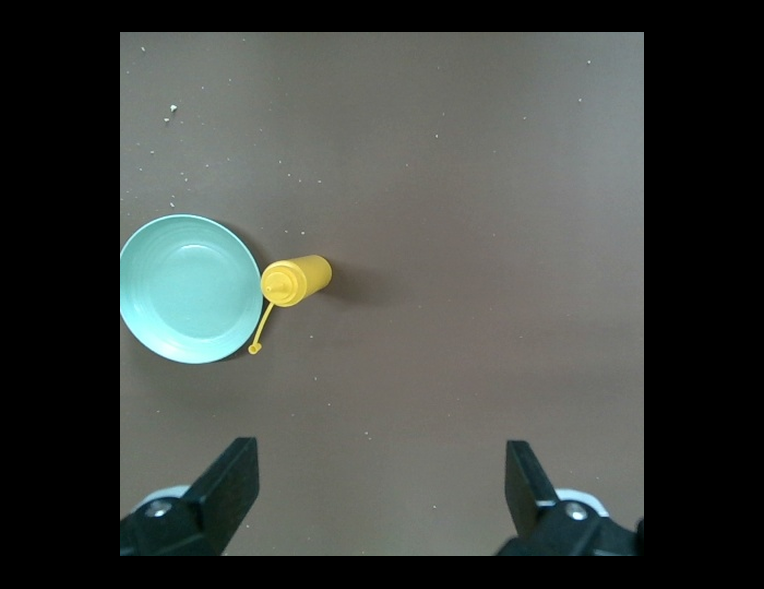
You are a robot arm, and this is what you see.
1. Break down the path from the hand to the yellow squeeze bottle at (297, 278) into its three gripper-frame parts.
Left: 10.4 cm, up: 4.7 cm, forward: 26.9 cm
